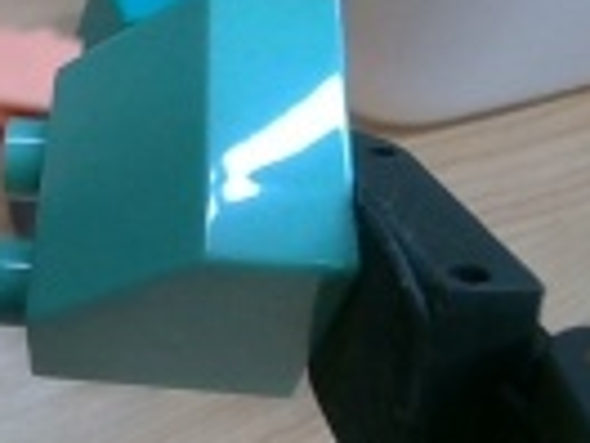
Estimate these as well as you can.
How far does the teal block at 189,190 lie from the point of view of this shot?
8.8 cm
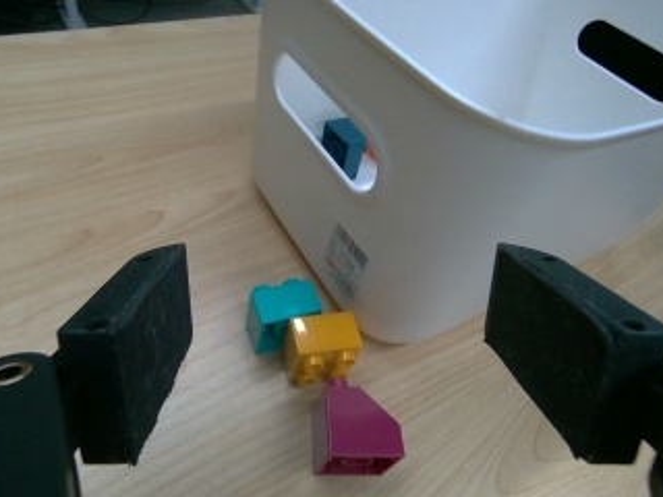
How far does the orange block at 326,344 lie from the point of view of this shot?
20.6 cm
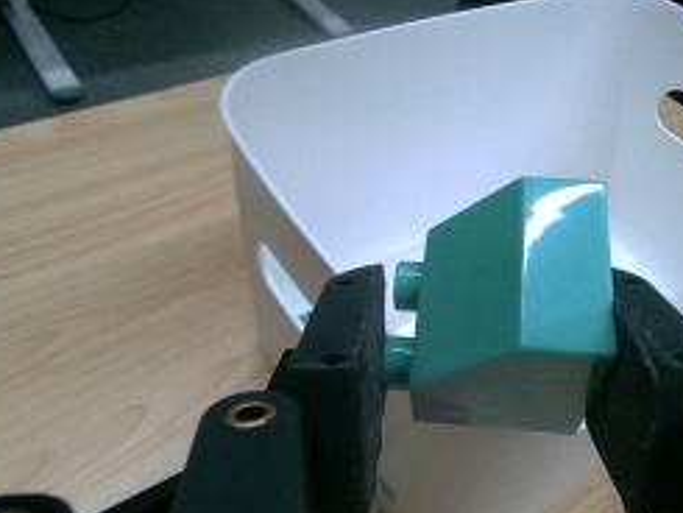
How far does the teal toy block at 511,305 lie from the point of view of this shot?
8.6 cm
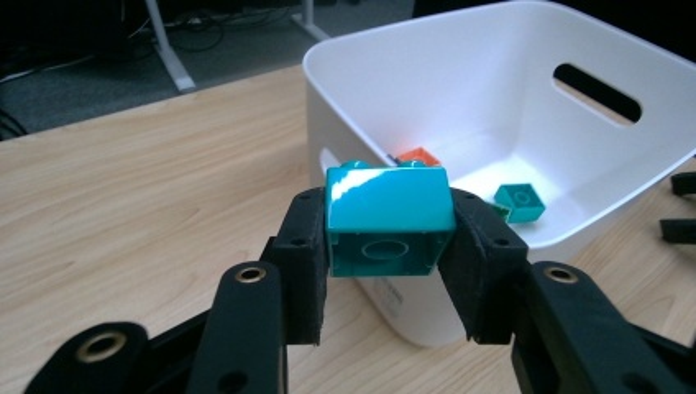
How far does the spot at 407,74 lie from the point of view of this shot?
29.1 cm
